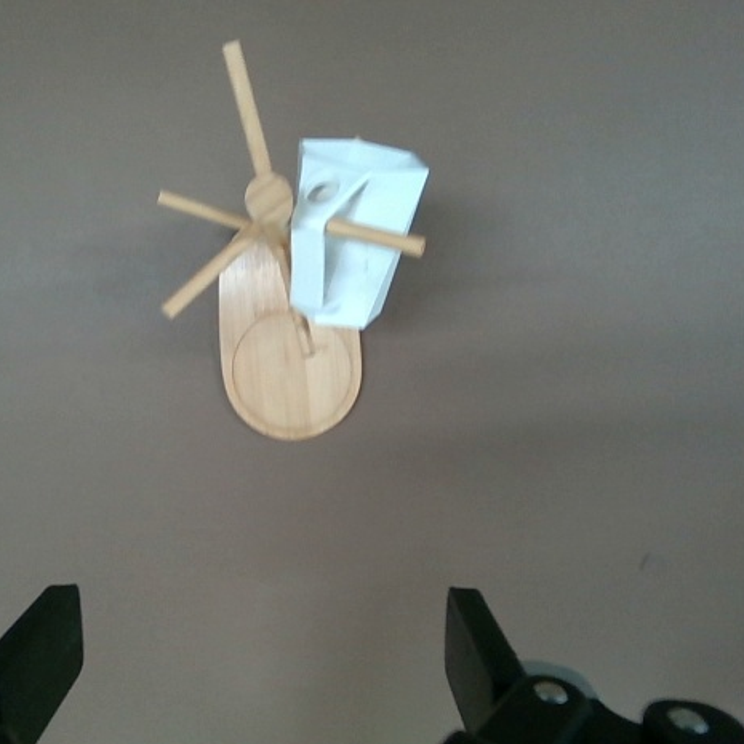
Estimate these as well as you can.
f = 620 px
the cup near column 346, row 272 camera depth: 14.7 inches
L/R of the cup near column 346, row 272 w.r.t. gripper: right
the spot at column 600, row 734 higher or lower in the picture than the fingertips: lower
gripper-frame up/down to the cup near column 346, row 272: 4.5 inches up
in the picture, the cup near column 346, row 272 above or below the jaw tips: above
